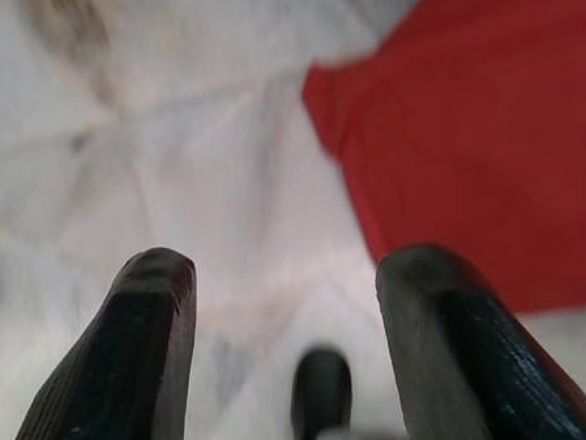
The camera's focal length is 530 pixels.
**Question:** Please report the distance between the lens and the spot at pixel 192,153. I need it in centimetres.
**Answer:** Approximately 67.7 centimeters

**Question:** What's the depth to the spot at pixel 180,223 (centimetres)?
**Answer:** Approximately 66.0 centimeters

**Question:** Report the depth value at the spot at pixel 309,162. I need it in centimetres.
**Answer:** Approximately 67.8 centimeters

